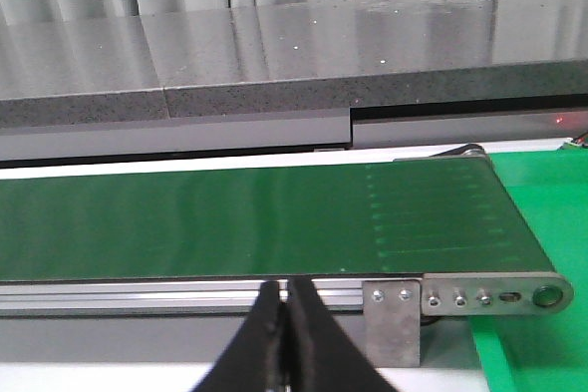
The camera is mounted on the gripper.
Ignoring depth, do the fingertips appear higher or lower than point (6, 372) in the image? higher
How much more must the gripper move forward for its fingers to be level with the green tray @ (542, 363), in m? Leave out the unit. 0.14
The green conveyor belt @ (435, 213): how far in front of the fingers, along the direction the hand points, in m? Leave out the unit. 0.21
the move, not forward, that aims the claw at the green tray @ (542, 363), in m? right 0.16; down 0.14
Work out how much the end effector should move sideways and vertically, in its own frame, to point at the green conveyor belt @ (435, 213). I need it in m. right 0.10; down 0.07
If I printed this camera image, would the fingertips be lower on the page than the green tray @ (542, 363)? no
